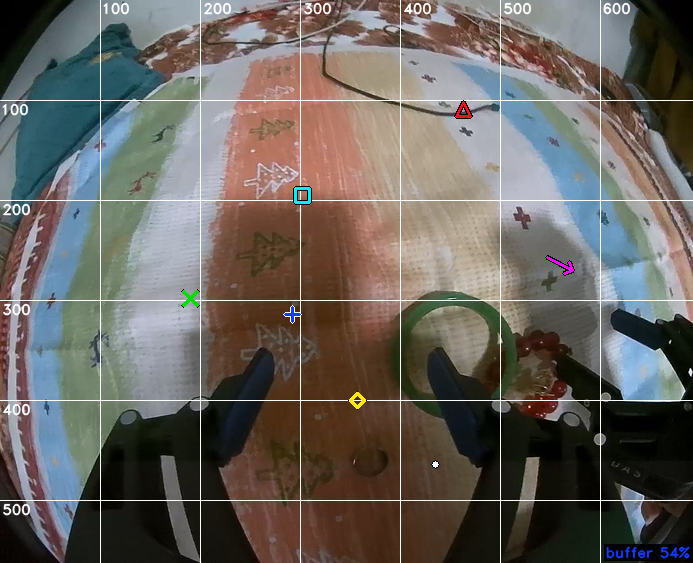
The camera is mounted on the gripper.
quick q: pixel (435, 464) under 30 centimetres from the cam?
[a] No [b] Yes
[b] Yes
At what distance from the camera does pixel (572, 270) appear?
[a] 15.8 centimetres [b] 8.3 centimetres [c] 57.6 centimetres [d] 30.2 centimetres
[a] 15.8 centimetres
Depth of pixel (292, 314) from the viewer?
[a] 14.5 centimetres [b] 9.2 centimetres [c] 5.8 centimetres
[a] 14.5 centimetres
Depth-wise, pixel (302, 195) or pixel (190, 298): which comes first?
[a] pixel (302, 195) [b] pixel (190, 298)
[b] pixel (190, 298)
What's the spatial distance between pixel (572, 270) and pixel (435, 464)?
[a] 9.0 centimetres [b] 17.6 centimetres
[b] 17.6 centimetres
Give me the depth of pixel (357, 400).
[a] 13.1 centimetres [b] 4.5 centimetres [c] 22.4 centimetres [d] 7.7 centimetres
[a] 13.1 centimetres
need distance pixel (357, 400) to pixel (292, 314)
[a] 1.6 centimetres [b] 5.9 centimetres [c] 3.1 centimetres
[b] 5.9 centimetres
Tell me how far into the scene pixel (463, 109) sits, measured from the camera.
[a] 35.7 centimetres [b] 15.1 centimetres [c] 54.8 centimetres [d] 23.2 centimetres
[d] 23.2 centimetres
